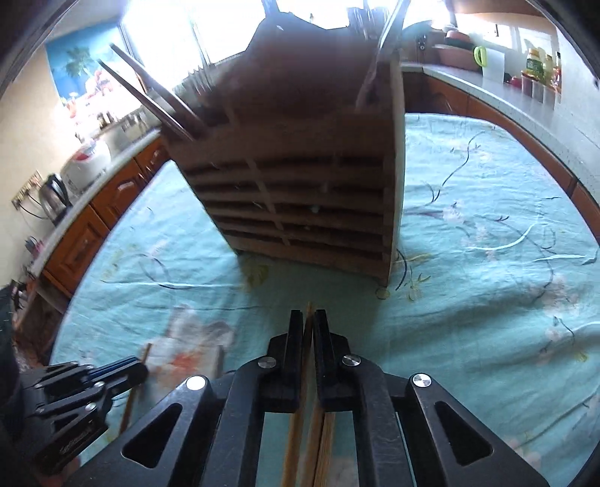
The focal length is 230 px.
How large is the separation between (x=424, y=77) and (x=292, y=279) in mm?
1095

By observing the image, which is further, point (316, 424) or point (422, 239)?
point (422, 239)

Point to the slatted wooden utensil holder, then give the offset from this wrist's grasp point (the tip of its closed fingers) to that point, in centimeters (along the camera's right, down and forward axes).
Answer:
[300, 195], offset (-0.3, -6.9, -0.9)

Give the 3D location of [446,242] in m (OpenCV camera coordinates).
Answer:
(0.113, -0.011, 0.160)

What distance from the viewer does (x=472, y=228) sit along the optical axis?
0.526 feet

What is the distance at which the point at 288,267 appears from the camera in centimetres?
18.3

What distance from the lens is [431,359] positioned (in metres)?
0.112

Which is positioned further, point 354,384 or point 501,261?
point 501,261

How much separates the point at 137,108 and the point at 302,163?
6.402ft

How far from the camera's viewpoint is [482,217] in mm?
164

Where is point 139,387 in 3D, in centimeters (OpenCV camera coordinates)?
(-14.1, 11.2, 13.5)

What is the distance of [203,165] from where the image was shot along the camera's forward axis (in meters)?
0.129

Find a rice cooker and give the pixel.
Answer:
[88, 161]

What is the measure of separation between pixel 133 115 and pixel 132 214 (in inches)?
59.26

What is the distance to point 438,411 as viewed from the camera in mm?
49

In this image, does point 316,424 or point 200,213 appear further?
point 200,213

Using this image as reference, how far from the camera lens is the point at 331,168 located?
99 millimetres

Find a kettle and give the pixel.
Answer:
(54,199)

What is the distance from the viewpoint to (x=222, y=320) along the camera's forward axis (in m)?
0.165

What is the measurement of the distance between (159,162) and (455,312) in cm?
142.6
